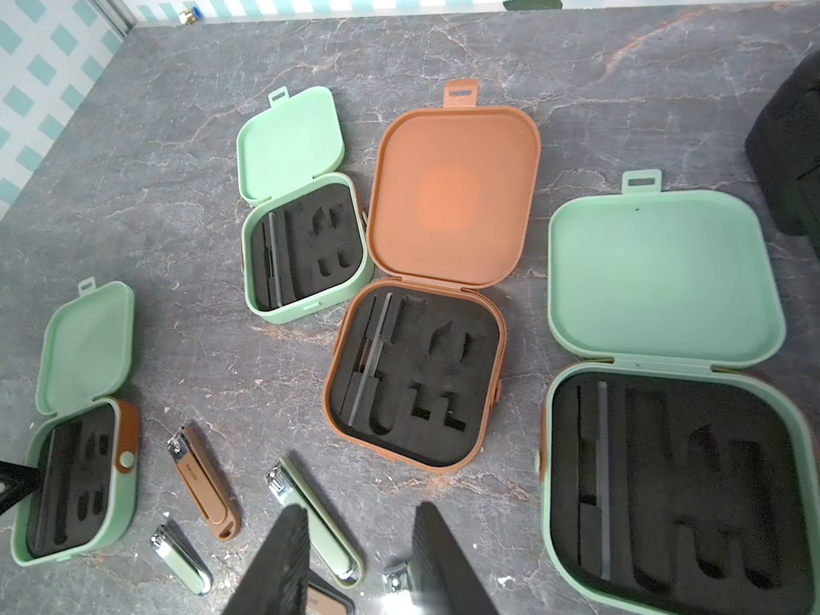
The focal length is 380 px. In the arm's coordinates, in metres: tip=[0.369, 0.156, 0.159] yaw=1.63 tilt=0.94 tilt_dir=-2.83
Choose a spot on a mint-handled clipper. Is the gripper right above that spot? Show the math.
Mint-handled clipper: pixel (290, 488)
Going straight down, the gripper lands at: (443, 522)
Error right in the picture: about -0.099 m
Error up in the picture: about 0.018 m
Picture right, in the arm's axes = (cos(yaw), sin(yaw)) = (cos(1.63), sin(1.63)) = (-0.059, 0.998)
Picture up, in the arm's axes = (-sin(yaw), cos(yaw)) = (-0.998, -0.059)
Move = error right * picture right + error up * picture up = -0.099 * (-0.059, 0.998) + 0.018 * (-0.998, -0.059) = (-0.012, -0.100) m
Target = tip + move = (0.369, 0.156) + (-0.012, -0.100) = (0.357, 0.056) m
Distance to move = sqrt((-0.012)^2 + (-0.100)^2) = 0.101 m
Lined up (within 0.02 m)? 0.101 >= 0.02, so no
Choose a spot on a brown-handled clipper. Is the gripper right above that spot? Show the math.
Brown-handled clipper: pixel (197, 469)
Going straight down, the gripper lands at: (443, 522)
Error right in the picture: about -0.175 m
Error up in the picture: about 0.029 m
Picture right, in the arm's axes = (cos(yaw), sin(yaw)) = (cos(1.63), sin(1.63)) = (-0.059, 0.998)
Picture up, in the arm's axes = (-sin(yaw), cos(yaw)) = (-0.998, -0.059)
Move = error right * picture right + error up * picture up = -0.175 * (-0.059, 0.998) + 0.029 * (-0.998, -0.059) = (-0.019, -0.176) m
Target = tip + move = (0.369, 0.156) + (-0.019, -0.176) = (0.350, -0.020) m
Distance to move = sqrt((-0.019)^2 + (-0.176)^2) = 0.177 m
Lined up (within 0.02 m)? 0.177 >= 0.02, so no
